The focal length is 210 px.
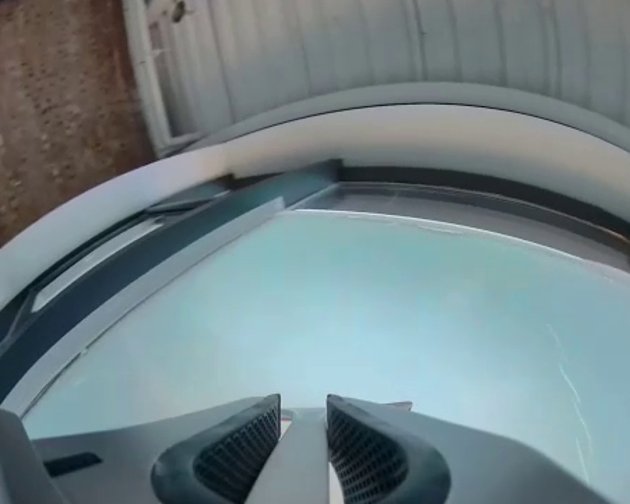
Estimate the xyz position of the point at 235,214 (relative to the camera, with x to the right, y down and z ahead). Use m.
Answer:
(-0.239, -0.119, 0.619)

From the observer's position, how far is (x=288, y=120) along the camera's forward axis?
1.275 m

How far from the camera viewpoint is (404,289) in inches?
12.63

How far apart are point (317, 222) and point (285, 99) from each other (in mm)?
1253

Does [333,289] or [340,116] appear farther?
[340,116]

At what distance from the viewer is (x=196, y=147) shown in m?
1.933

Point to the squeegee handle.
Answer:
(294,485)

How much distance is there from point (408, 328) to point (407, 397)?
95 millimetres

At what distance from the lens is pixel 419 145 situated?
0.906 m

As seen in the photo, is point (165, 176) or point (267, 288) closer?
point (267, 288)

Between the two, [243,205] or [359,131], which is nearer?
[243,205]

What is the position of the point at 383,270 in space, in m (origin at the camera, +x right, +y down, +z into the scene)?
(0.125, 0.031, 0.375)

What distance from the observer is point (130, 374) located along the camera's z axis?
223 millimetres

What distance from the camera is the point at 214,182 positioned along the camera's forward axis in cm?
155.9

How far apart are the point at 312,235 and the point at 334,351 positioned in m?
0.357

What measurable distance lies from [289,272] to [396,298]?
8.05 inches

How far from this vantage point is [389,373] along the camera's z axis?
20.2cm

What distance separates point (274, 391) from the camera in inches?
7.78
